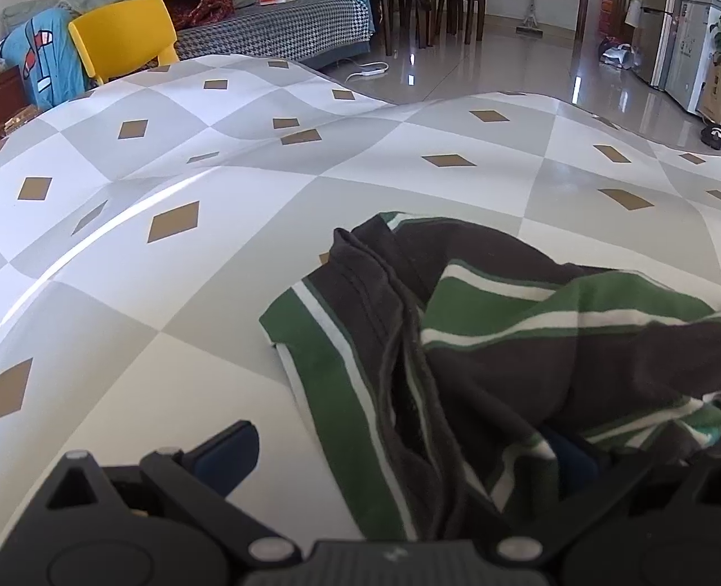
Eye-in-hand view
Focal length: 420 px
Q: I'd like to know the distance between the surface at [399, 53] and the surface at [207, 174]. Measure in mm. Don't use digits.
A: Two thousand one hundred eighty-one millimetres
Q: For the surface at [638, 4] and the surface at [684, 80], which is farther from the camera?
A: The surface at [638, 4]
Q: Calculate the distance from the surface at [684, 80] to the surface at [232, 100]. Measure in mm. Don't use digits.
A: Two thousand four hundred fifty-seven millimetres
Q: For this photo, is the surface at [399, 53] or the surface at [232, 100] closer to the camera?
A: The surface at [232, 100]
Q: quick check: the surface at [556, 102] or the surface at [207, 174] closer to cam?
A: The surface at [207, 174]
